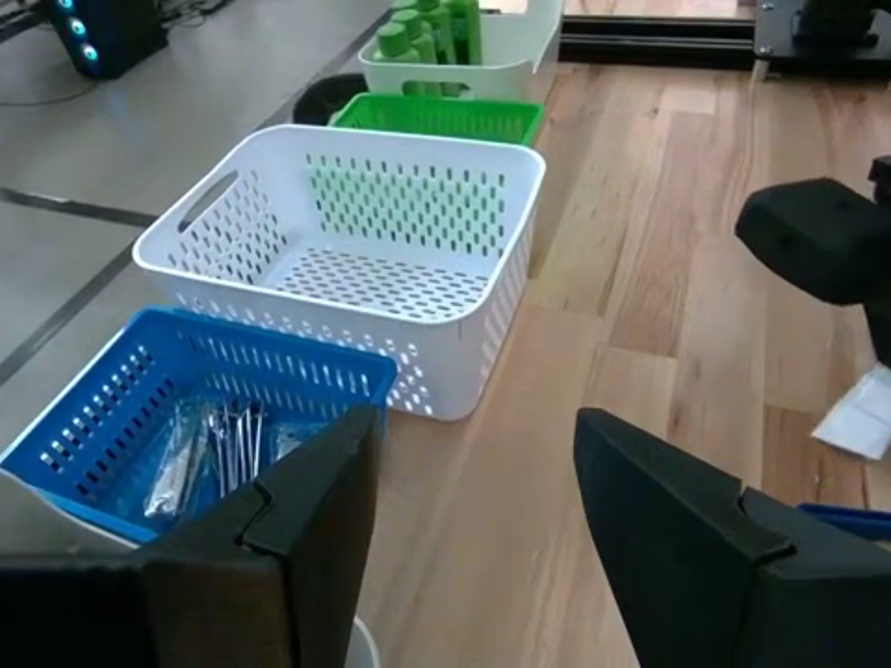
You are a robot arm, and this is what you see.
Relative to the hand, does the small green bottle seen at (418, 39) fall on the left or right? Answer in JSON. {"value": "left"}
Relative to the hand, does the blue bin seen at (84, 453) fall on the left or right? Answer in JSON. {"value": "left"}
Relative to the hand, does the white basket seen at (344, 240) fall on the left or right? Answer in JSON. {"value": "left"}
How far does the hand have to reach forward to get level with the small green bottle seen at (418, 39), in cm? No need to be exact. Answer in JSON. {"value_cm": 43}
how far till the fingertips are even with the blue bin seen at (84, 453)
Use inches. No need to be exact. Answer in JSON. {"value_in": 6}
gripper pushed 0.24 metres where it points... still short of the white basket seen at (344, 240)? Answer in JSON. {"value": true}
